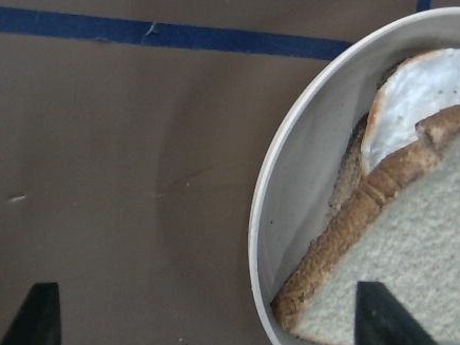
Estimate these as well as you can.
distance gripper fingertips→the bread seen at (427, 255), in inches? Round it. Number only. 5
